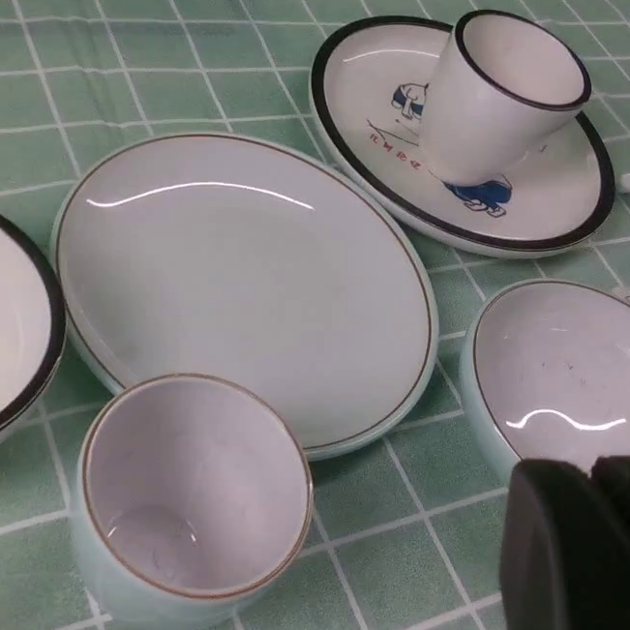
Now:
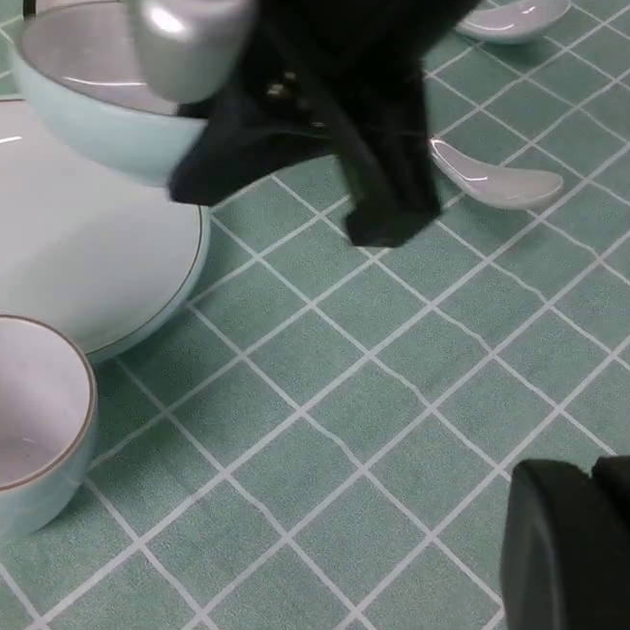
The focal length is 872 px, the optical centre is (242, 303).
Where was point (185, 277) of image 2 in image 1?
[395, 406]
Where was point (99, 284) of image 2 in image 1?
[303, 375]
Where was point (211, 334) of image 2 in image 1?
[396, 475]
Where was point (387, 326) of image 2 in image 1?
hidden
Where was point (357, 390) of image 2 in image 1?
hidden
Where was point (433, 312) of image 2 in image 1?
out of view
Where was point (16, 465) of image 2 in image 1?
[165, 542]
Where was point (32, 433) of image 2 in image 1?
[194, 513]
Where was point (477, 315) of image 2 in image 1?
out of view
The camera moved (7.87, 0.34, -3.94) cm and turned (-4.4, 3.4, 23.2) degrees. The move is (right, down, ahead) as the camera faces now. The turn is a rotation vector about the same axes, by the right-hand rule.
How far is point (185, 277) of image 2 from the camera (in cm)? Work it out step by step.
In image 1: (395, 406)
Lens distortion: small
With the camera's turn undone = (395, 406) rotated by (4.4, -3.4, -23.2) degrees = (358, 282)
Parallax in x = 358 - 185 = 173 px
Pixels from centre = 358 - 242 = 116 px
Depth = (focal length · move right - pixels from centre · move ahead) / parallax = (872 · 7.87 - 116 · (-3.94)) / 173 = (6862.64 - (-457.04)) / 173 = 7319.68 / 173 = 42.3 cm
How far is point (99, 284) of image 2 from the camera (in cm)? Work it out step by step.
In image 1: (303, 375)
Lens distortion: small
With the camera's turn undone = (303, 375) rotated by (4.4, -3.4, -23.2) degrees = (262, 290)
Parallax in x = 262 - 99 = 163 px
Pixels from centre = 262 - 242 = 20 px
Depth = (focal length · move right - pixels from centre · move ahead) / parallax = (872 · 7.87 - 20 · (-3.94)) / 163 = (6862.64 - (-78.8)) / 163 = 6941.44 / 163 = 42.6 cm
